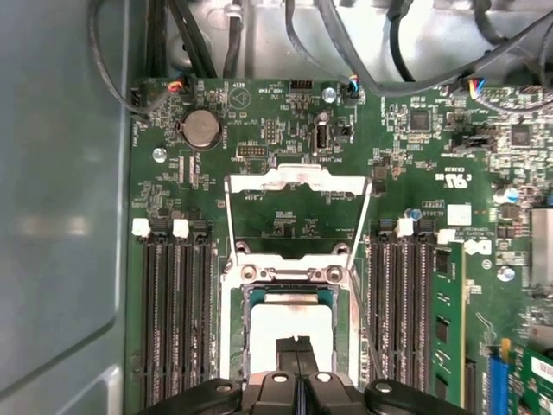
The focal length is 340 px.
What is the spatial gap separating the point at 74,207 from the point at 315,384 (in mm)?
117

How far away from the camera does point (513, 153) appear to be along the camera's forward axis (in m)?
0.193

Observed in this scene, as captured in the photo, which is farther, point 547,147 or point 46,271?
point 547,147

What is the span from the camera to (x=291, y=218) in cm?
19.1

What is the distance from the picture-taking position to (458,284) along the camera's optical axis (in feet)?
0.526

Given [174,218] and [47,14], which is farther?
[174,218]

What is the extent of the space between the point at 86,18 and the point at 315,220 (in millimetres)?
144

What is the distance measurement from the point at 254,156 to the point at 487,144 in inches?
4.98

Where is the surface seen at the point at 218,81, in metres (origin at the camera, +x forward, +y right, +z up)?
(0.193, -0.032, 0.073)

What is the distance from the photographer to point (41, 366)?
0.123 metres

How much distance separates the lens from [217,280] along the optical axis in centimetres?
18.8

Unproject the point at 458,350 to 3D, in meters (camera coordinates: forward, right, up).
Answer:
(0.159, 0.086, -0.065)

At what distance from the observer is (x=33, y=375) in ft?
0.389

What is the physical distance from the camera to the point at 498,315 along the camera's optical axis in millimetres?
190

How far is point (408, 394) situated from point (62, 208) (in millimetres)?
138

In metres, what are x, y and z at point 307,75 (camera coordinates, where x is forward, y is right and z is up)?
(0.208, 0.020, 0.082)

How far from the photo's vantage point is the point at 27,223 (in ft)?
0.377

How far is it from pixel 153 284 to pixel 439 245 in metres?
0.154

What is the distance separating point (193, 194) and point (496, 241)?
6.76 inches

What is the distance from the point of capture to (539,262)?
18.5 cm

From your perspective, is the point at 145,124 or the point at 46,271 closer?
the point at 46,271
